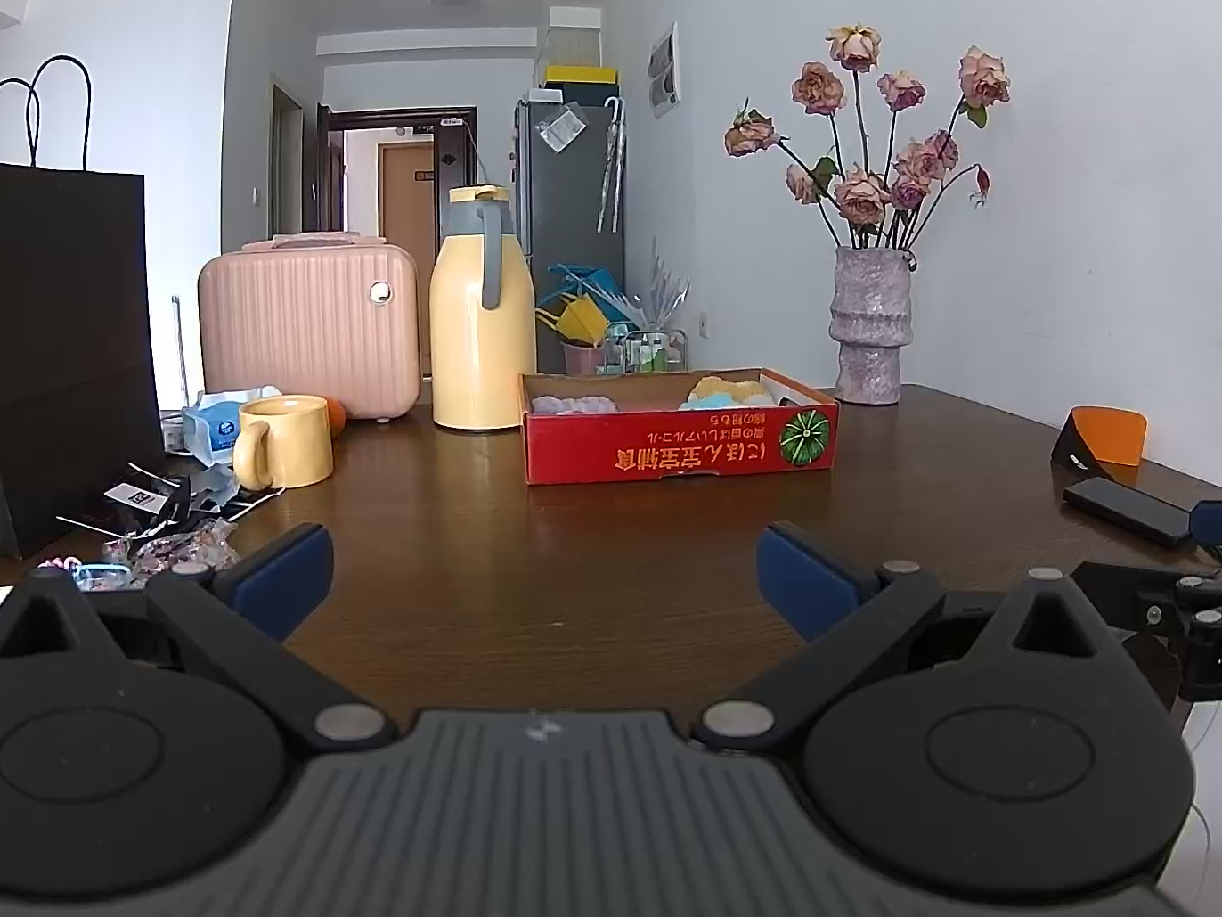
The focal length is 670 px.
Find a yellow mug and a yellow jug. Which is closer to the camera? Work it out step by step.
Yellow mug: at (289, 439), depth ≈ 61.7 cm
Yellow jug: at (482, 317), depth ≈ 82.3 cm
Depths: 61.7 < 82.3
Closer to the camera: yellow mug
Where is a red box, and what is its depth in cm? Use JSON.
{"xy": [680, 449], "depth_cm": 63.8}
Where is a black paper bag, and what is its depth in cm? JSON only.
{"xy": [38, 339], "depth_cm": 44.2}
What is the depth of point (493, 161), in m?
5.015
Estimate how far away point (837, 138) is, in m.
1.353
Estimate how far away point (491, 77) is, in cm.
491.3
